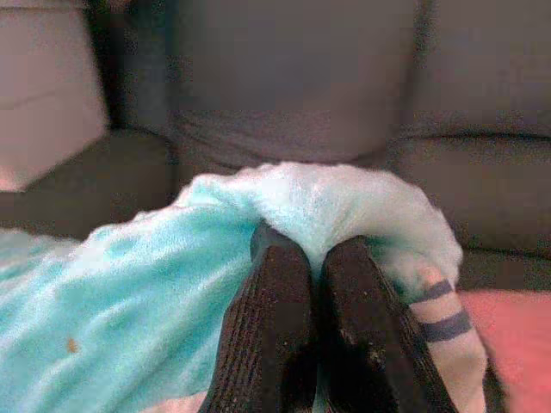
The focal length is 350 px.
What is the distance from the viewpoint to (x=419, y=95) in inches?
30.55

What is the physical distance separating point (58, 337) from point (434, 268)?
0.11 metres

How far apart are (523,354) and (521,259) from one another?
16.74 inches

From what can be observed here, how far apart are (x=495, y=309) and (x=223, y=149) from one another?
1.930 feet

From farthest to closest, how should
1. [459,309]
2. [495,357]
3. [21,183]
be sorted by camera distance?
[21,183] → [495,357] → [459,309]

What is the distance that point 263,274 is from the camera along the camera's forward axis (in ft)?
0.23

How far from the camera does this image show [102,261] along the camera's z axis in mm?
117

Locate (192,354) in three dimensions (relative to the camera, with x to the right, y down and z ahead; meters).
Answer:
(-0.024, 0.042, 0.097)

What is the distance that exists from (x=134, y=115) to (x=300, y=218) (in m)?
0.90

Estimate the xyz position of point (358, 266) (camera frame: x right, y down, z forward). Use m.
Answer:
(0.017, 0.013, 0.072)

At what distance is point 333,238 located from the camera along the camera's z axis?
3.19 inches

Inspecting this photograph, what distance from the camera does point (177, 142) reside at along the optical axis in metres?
0.85

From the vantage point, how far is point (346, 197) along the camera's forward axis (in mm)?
86

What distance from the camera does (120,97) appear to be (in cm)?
86.6

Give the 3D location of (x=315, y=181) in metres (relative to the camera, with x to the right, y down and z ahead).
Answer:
(0.010, -0.005, 0.090)

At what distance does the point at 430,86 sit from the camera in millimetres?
764

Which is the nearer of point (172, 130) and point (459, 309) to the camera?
point (459, 309)

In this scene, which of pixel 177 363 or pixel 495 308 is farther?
pixel 495 308

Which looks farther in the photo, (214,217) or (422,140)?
(422,140)

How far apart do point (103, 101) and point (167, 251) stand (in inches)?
32.76

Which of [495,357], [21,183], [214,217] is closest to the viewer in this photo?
[214,217]

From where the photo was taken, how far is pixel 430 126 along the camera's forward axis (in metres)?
0.80

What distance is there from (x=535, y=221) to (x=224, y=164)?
0.72 meters
